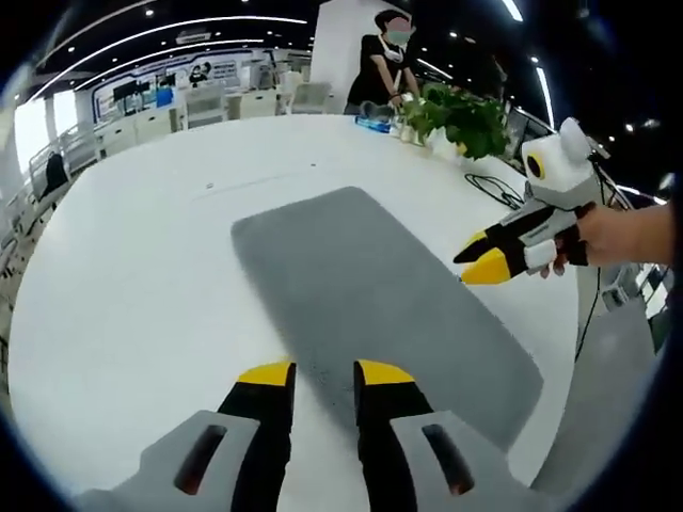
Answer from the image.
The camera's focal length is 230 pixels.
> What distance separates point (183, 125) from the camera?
Roughly 165.0 centimeters.
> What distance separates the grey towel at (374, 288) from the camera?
Roughly 22.3 centimeters.
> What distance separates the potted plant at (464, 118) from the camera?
Roughly 50.6 centimeters.
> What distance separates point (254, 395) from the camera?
Roughly 7.3 centimeters.
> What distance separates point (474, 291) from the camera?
Roughly 24.3 centimeters.
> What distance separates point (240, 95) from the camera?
Roughly 180.8 centimeters.
